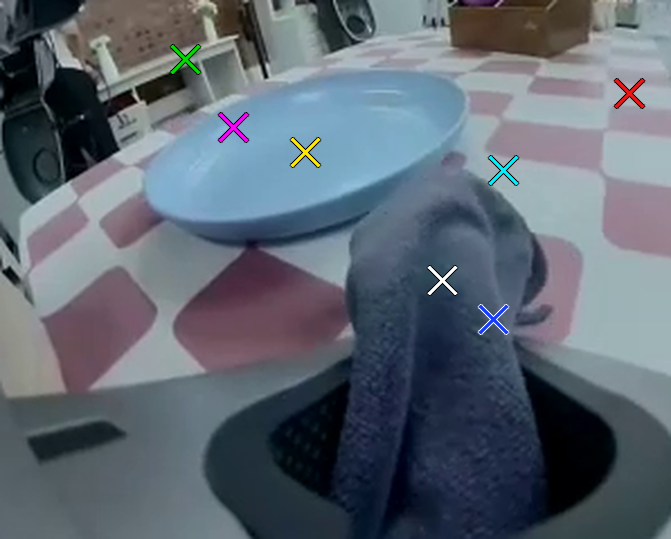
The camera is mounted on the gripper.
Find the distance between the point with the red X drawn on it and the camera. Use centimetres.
It's roughly 21.9 centimeters from the lens.
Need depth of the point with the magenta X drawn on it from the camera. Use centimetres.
Looks like 32.3 centimeters.
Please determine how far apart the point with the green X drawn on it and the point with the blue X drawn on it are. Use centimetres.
roughly 281.6 centimeters
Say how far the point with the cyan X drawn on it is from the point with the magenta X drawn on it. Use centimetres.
It's about 25.7 centimeters.
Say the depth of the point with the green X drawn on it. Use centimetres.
About 219.9 centimeters from the camera.
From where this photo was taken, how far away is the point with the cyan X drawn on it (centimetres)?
It's about 19.6 centimeters away.
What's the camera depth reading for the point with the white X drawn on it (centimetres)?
Looks like 7.9 centimeters.
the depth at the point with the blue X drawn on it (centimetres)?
About 7.6 centimeters from the camera.
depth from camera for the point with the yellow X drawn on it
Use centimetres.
That's 27.9 centimeters.
